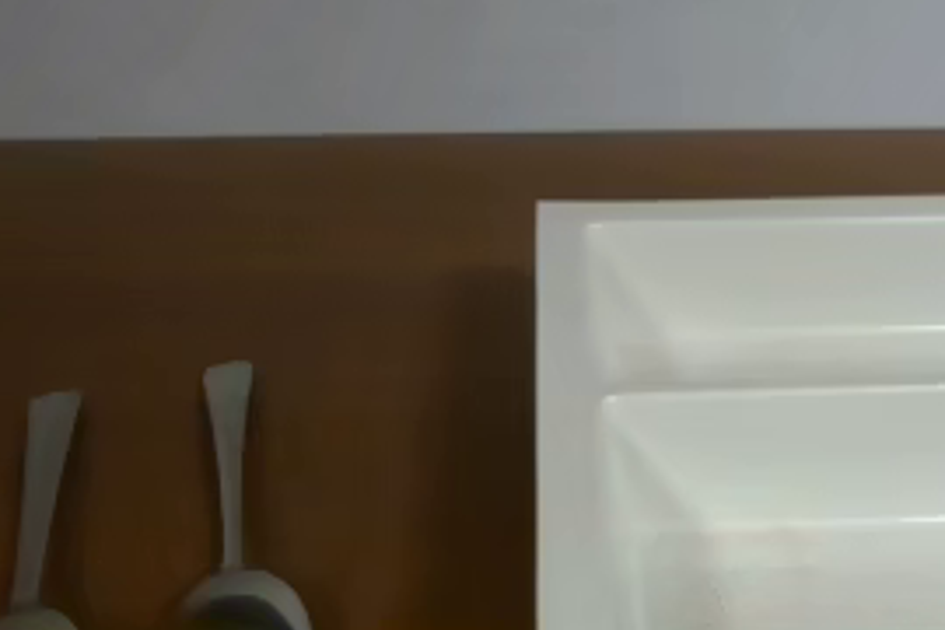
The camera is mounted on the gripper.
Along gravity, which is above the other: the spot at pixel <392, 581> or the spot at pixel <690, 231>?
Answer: The spot at pixel <690, 231> is higher.
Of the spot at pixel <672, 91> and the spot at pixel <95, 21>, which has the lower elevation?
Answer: It's the spot at pixel <672, 91>.
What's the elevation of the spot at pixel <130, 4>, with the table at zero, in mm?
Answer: It's 76 millimeters up.
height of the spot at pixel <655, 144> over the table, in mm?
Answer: It's 0 millimeters up.
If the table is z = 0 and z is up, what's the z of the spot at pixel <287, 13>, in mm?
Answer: Its height is 69 millimeters.
